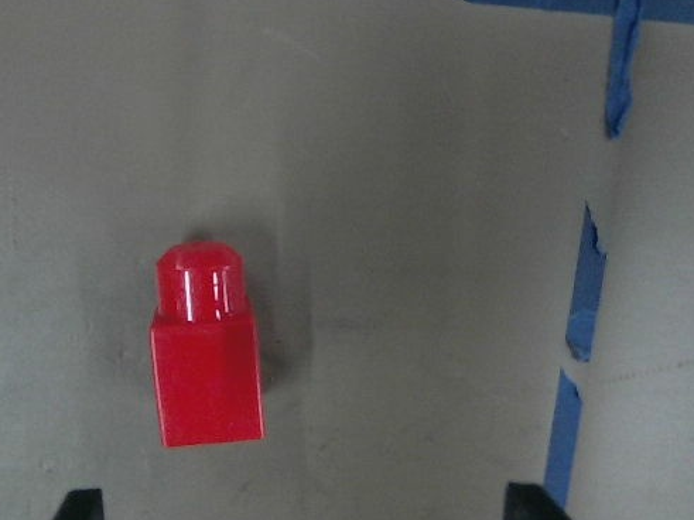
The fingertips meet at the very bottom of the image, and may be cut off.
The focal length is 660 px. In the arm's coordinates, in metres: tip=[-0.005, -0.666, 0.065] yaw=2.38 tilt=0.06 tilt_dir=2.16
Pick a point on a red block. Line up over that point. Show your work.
Red block: pixel (202, 328)
Going straight down, the gripper lands at: (274, 407)
Error right in the picture ~ -0.023 m
Error up in the picture ~ 0.036 m
Picture right, in the arm's axes = (cos(yaw), sin(yaw)) = (cos(2.38), sin(2.38)) = (-0.724, 0.690)
Picture up, in the arm's axes = (-sin(yaw), cos(yaw)) = (-0.690, -0.724)
Move = error right * picture right + error up * picture up = -0.023 * (-0.724, 0.690) + 0.036 * (-0.690, -0.724) = (-0.008, -0.042) m
Target = tip + move = (-0.005, -0.666) + (-0.008, -0.042) = (-0.013, -0.708) m
Length of the move = sqrt((-0.008)**2 + (-0.042)**2) = 0.043 m
Lined up to begin with (within 0.02 m)? 0.043 >= 0.02, so no
